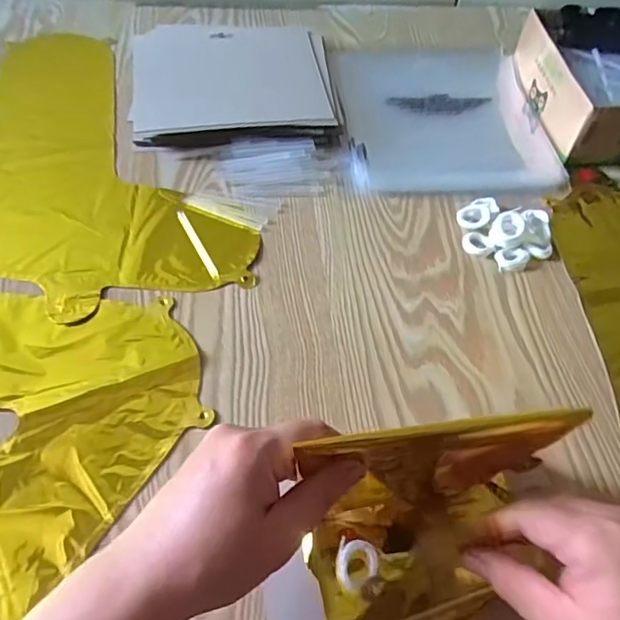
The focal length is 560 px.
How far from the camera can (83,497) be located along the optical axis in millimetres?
358

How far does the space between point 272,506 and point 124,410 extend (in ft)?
0.56

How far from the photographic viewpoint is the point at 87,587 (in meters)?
0.24

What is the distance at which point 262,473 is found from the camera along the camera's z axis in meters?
0.25

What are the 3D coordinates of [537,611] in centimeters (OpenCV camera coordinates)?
(10.6, 14.0, 26.1)

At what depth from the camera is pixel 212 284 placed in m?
0.47

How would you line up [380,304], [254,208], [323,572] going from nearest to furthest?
[323,572]
[380,304]
[254,208]

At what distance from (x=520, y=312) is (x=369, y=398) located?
154mm

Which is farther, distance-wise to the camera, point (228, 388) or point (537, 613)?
point (228, 388)

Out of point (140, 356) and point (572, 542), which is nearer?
point (572, 542)

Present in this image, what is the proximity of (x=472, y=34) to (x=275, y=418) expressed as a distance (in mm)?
594

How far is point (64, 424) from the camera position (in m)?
0.39

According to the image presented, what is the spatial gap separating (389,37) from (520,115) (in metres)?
0.20

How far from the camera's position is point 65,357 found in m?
0.41

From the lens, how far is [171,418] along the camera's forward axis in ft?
1.28

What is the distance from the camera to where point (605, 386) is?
16.66 inches

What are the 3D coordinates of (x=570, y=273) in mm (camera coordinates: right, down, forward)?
(228, -32, 490)

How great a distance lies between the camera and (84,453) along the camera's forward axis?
37.6 cm

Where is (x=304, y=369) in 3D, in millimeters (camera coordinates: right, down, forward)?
(-4, 45, 421)

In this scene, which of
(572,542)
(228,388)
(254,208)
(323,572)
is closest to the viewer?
(572,542)

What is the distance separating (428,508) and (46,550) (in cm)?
23.0

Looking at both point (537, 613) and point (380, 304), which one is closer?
point (537, 613)

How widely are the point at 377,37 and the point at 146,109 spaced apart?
329 mm
